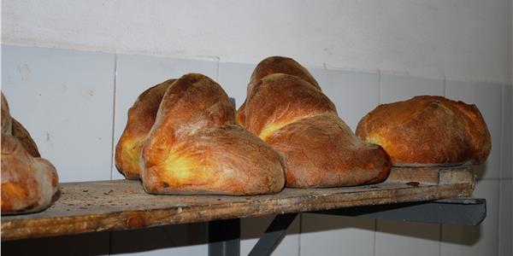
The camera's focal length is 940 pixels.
Input: Between pixel (176, 165) and pixel (32, 66), which is further from where the shot was taken?
Output: Pixel (32, 66).
Input: How far away from the viewer does the metal support rod at (422, 211) sit in feet?
Output: 6.1 ft.
Input: Would you say pixel (218, 113) is behind pixel (122, 3), depth-wise, from the camera's view?
Output: No.
